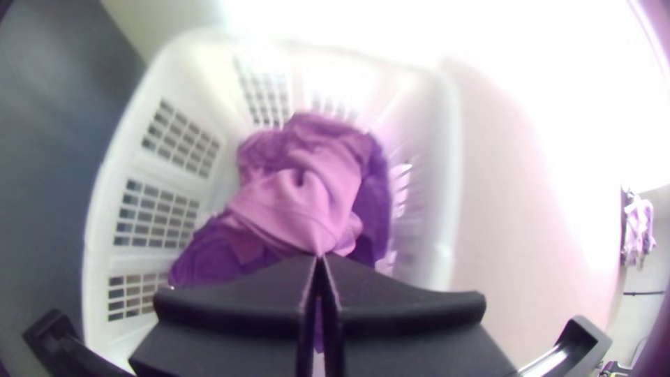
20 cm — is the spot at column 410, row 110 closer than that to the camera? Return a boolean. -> false
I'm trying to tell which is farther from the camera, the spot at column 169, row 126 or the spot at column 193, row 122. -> the spot at column 193, row 122
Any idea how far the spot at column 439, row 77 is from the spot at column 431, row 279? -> 22.4 cm
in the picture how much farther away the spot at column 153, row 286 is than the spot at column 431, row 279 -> 11.8 cm
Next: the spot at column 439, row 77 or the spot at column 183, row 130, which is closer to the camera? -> the spot at column 439, row 77
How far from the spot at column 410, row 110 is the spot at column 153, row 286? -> 48.0 cm
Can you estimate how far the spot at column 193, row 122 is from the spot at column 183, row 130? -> 2.5 cm
